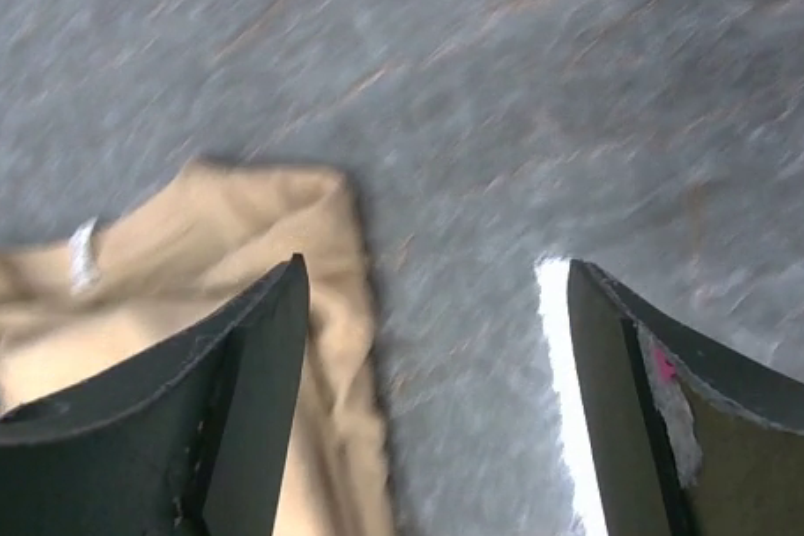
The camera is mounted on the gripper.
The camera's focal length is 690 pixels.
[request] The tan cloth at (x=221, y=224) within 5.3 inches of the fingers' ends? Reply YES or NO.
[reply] NO
